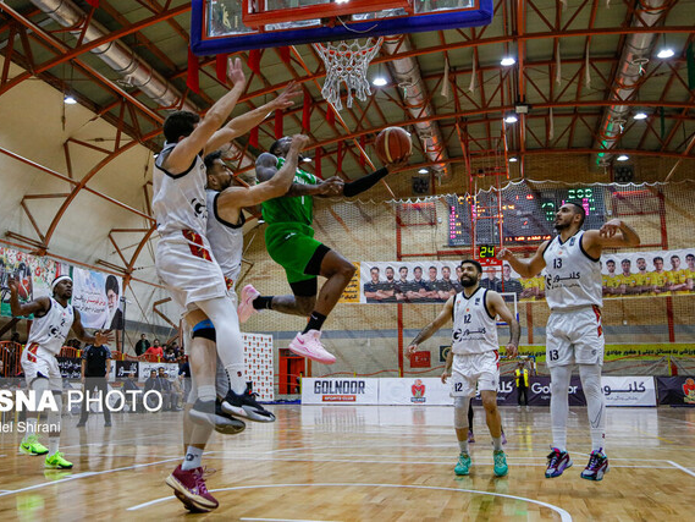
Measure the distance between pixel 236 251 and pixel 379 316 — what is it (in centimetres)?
2168

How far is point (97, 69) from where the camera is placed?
55.2 ft

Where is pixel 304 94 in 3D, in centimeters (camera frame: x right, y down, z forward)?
(-115, -447, 1809)

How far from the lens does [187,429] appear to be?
4.42 m

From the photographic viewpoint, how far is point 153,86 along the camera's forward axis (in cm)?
1623

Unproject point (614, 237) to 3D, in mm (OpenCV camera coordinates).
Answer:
(2083, -181, 5283)

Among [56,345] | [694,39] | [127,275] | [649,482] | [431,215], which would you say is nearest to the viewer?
[649,482]

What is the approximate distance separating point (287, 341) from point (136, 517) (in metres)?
22.5

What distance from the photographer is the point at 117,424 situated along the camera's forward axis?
1293 centimetres

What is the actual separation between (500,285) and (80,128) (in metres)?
13.2

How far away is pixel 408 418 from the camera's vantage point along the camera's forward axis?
14.7 metres

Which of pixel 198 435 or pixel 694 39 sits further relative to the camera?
pixel 694 39

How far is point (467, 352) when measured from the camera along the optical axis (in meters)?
6.36

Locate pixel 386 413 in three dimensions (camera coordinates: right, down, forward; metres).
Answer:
(0.97, 3.79, 16.70)

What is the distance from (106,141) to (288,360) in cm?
1152

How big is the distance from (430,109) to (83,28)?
1154 cm

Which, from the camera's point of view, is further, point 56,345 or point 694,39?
point 694,39

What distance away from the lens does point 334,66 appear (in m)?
9.38

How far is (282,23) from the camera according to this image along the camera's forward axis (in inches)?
237

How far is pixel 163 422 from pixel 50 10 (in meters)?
8.31

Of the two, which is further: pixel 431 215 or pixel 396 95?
pixel 431 215

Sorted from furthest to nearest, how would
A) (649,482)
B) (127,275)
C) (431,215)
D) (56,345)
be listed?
(431,215) → (127,275) → (56,345) → (649,482)

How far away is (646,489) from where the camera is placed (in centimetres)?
499
